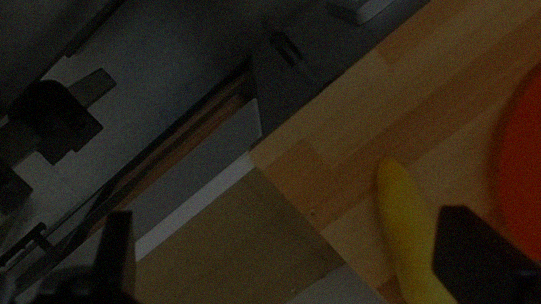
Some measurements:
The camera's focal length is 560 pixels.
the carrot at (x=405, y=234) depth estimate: 374 millimeters
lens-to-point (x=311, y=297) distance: 518 millimeters
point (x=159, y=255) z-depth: 501 millimeters
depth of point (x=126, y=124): 978 millimeters
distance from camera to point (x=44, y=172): 1011 millimeters
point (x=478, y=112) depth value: 383 millimeters
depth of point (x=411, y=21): 366 millimeters
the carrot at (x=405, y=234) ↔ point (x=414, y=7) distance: 147 millimeters
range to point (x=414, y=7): 378 millimeters
